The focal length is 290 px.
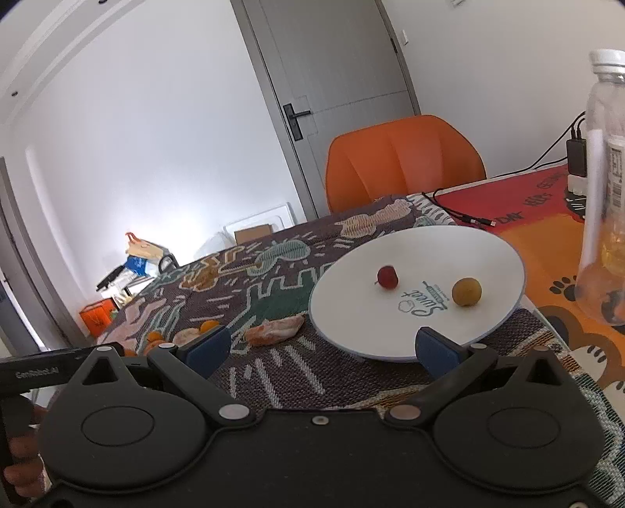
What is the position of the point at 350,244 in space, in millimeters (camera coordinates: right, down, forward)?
(46, -22, 458)

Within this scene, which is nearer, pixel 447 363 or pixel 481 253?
pixel 447 363

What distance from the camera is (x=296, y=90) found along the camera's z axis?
5.036 feet

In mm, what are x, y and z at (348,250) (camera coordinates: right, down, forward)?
(41, -12, 442)

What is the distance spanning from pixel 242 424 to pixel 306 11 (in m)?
1.997

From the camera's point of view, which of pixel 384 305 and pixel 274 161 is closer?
pixel 384 305

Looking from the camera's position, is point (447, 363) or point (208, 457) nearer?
point (208, 457)

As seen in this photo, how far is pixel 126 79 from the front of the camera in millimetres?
1403

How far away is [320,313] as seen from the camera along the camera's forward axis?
26.5 centimetres

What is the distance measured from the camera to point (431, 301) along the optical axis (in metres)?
0.270

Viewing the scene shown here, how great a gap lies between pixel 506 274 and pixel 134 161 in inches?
85.17

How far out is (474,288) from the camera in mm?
231

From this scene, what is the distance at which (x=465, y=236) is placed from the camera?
300 mm

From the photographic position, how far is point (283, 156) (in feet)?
5.588

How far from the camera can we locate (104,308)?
193.3cm

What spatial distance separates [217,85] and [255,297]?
1.664 meters

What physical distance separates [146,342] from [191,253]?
5.621ft
